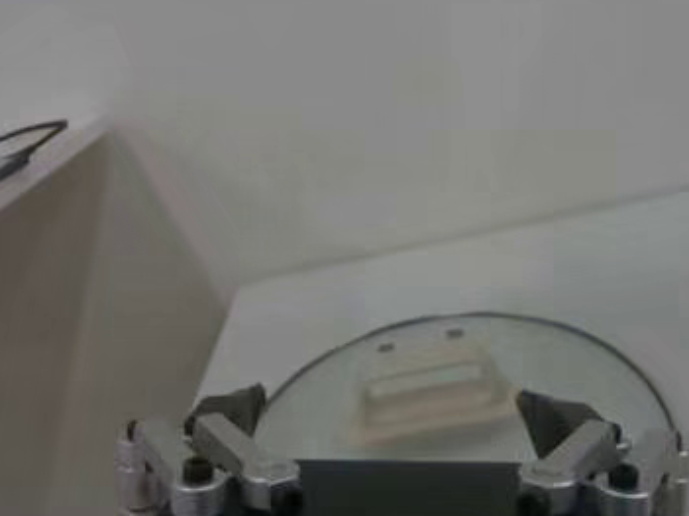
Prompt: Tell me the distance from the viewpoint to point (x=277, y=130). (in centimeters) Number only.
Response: 61.0

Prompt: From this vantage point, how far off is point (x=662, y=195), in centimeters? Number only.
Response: 61.9

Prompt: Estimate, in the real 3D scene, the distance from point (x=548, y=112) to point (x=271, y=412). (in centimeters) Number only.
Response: 36.6

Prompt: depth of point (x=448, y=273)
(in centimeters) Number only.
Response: 59.3

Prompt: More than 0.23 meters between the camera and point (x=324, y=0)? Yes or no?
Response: yes

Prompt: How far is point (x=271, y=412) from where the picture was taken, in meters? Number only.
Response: 0.471

